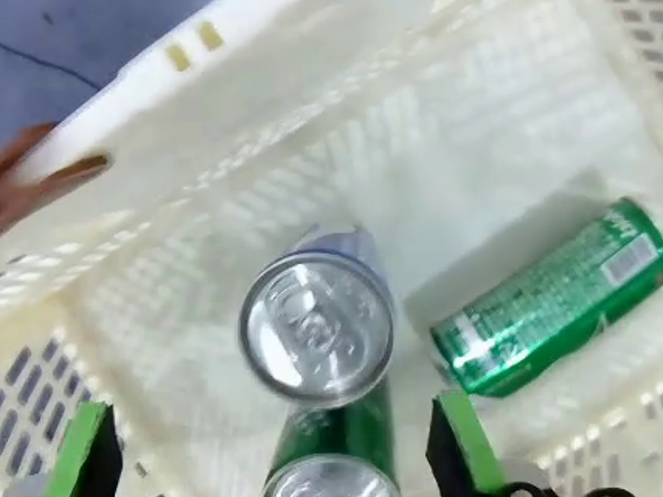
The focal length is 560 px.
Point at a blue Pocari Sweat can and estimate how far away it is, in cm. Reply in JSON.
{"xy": [315, 319], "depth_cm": 17.8}
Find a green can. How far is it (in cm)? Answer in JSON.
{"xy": [561, 300], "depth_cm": 24.2}
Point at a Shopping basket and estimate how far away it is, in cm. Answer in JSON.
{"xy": [544, 47], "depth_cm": 26.6}
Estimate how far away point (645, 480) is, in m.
0.215
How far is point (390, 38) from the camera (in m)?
0.190
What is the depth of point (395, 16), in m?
0.157
